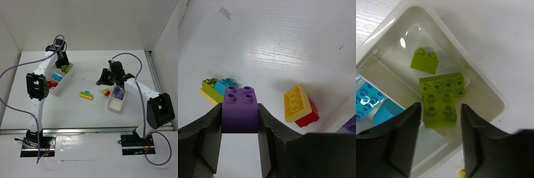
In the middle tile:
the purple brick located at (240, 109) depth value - 125 millimetres
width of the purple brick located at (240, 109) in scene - 31 millimetres
